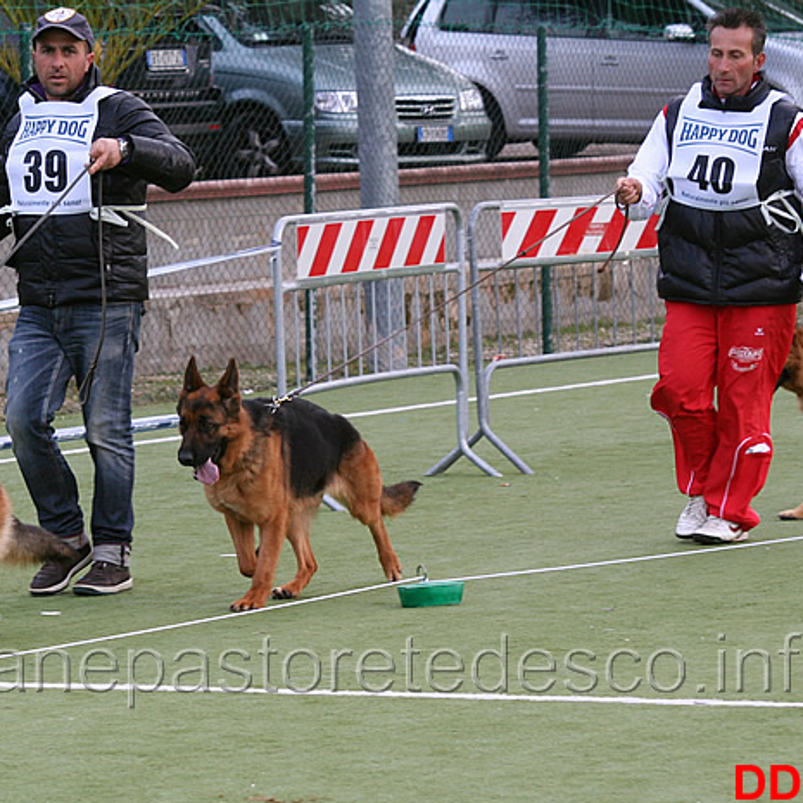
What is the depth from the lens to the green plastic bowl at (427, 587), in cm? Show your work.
Edges: (397, 588), (464, 584)
Real size across the view ≈ 24.2 cm
Apparent size = √((464 - 397)² + (588 - 584)²) = 67 px
Focal length ≈ 3850 px
Depth = focal length × real size / apparent size = 3850 × 24.2 / 67 = 1390.6 cm
